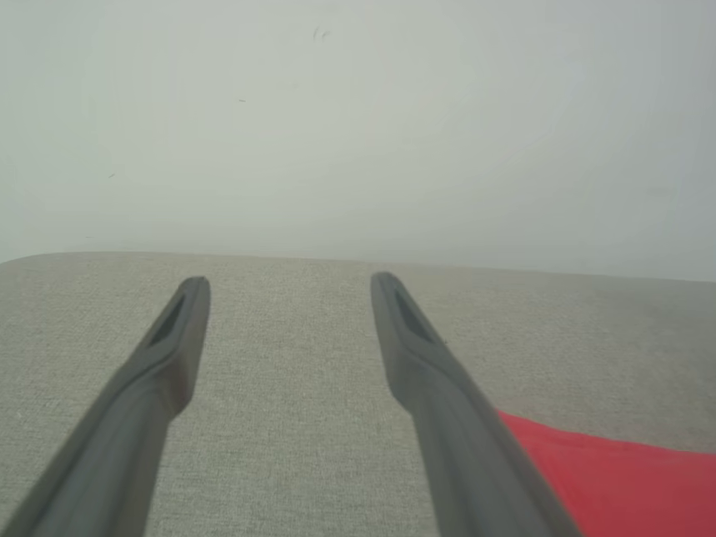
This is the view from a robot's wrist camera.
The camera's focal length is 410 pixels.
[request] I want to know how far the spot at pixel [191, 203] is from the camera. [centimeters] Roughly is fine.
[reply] Roughly 63 cm.
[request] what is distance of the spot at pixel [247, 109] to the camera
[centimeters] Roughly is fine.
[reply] Roughly 57 cm.
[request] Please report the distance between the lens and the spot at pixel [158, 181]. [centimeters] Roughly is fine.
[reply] Roughly 61 cm.
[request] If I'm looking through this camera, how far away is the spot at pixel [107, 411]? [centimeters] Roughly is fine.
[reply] Roughly 6 cm.
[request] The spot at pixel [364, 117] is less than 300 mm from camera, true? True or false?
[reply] False.
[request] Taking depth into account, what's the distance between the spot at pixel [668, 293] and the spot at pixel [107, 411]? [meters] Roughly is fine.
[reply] Roughly 0.60 m.
